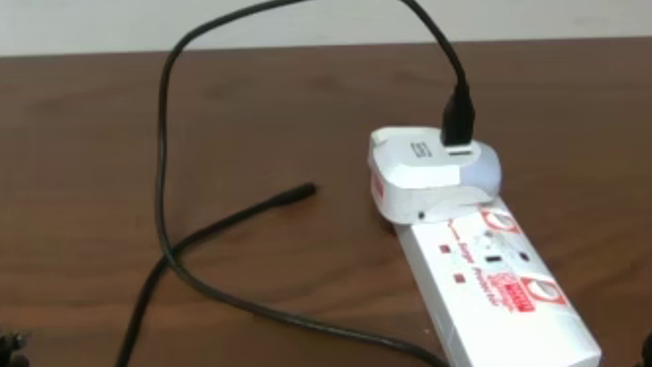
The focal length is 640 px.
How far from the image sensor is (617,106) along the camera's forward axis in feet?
1.66

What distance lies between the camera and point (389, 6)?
58.4 cm

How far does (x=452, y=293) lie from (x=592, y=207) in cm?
14.4

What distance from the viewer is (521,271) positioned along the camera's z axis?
0.32 meters

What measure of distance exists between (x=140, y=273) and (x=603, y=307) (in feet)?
0.80

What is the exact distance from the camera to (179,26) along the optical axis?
562 mm

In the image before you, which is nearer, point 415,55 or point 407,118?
point 407,118

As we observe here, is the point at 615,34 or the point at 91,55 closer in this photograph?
the point at 91,55

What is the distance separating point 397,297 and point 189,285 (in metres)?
0.11

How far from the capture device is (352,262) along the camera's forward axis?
0.36 m

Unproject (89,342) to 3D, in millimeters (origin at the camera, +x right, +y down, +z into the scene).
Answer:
(-114, 77, 309)

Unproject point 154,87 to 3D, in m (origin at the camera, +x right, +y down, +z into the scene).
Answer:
(-0.144, -0.081, 0.526)

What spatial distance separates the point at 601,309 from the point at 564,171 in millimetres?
125

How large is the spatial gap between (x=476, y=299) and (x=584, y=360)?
0.170 ft

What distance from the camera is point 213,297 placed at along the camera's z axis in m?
0.33

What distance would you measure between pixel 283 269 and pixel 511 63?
33.1 cm

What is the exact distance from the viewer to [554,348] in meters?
0.28

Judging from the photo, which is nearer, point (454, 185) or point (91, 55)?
point (454, 185)

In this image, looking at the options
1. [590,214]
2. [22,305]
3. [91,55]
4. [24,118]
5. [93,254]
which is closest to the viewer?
[22,305]

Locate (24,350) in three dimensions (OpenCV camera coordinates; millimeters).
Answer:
(-144, 79, 304)

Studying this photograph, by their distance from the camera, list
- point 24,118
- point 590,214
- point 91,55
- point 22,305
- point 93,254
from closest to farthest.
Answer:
1. point 22,305
2. point 93,254
3. point 590,214
4. point 24,118
5. point 91,55

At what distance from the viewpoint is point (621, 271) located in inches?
13.86

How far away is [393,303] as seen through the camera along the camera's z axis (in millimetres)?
331
